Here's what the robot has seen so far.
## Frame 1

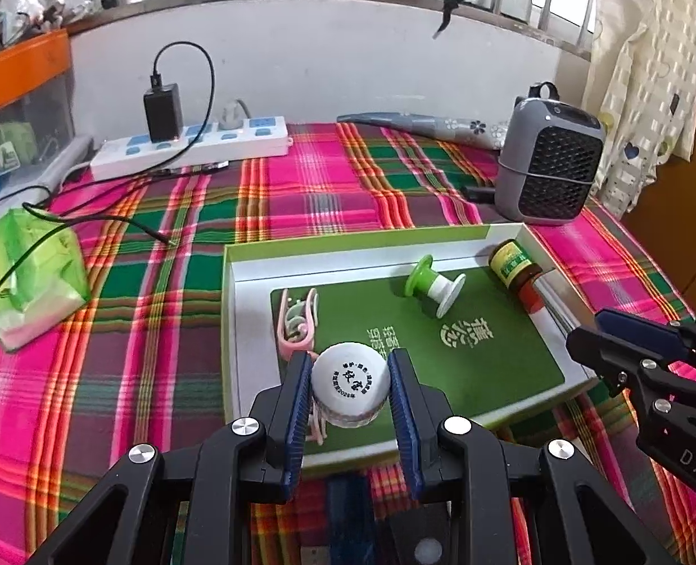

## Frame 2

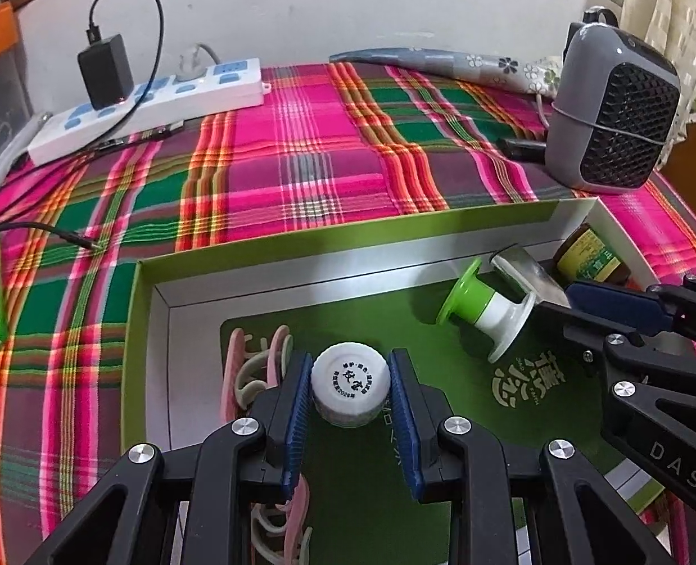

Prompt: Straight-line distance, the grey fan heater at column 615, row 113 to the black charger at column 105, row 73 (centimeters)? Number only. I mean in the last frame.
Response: 40.7

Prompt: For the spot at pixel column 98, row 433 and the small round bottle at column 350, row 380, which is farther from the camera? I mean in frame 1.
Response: spot at pixel column 98, row 433

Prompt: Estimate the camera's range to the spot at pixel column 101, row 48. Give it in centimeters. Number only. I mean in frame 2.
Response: 19.2

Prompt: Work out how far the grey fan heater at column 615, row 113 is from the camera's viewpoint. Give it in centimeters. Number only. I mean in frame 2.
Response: 15.7

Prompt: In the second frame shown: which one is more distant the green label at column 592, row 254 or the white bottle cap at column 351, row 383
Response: green label

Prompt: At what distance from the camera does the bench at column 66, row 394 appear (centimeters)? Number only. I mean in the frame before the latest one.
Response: 16.2

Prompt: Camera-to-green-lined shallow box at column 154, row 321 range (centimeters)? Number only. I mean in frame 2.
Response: 12.6

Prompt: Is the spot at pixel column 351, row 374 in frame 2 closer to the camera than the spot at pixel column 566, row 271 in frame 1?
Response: yes

